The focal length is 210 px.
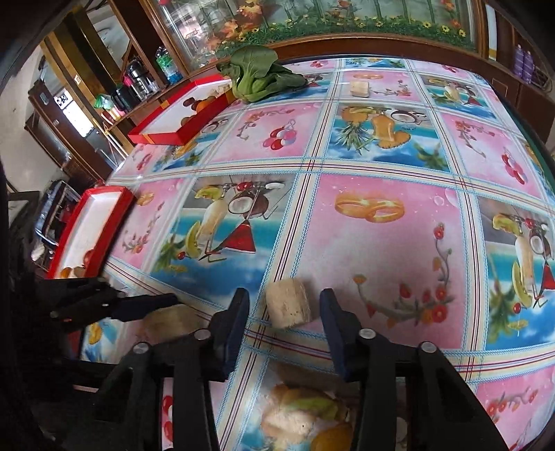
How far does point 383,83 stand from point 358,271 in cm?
31.6

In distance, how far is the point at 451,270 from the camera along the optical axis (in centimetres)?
11.1

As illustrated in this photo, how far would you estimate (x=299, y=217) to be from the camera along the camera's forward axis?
6.49 inches

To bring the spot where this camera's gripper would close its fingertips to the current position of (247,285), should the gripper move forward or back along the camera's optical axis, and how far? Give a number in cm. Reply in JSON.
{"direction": "forward", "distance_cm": 2.0}

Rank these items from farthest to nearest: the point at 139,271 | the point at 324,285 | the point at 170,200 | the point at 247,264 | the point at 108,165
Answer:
the point at 108,165 → the point at 170,200 → the point at 139,271 → the point at 247,264 → the point at 324,285

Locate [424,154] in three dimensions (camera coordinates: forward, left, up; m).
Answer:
(0.162, -0.136, 0.081)

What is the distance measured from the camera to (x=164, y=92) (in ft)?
3.289

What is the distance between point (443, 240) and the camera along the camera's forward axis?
0.122 meters

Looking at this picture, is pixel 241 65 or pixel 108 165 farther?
pixel 108 165

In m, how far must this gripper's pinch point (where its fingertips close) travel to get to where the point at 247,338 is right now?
0.039

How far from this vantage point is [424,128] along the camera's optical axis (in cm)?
17.9

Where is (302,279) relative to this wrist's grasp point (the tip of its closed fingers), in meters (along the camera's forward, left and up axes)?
(0.011, -0.012, 0.009)

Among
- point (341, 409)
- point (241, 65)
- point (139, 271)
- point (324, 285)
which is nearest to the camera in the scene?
point (341, 409)

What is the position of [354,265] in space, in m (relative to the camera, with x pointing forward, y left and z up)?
(0.135, -0.047, -0.018)

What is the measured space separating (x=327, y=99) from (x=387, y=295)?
0.267 metres

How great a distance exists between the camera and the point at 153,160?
31.6 cm

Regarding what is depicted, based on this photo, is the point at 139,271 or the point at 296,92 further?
the point at 296,92

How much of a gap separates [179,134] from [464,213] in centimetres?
37.6

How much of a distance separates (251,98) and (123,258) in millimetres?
309

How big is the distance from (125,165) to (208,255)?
372mm

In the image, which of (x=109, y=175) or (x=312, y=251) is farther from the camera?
(x=109, y=175)

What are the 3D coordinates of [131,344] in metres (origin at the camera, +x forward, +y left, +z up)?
(0.149, 0.146, -0.102)

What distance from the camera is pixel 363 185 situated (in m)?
0.162

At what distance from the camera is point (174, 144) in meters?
0.309

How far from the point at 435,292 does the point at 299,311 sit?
0.089m

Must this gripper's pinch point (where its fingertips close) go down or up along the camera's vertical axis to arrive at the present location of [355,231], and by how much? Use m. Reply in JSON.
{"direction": "up", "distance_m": 0.041}

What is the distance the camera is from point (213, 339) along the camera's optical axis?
7.6 cm
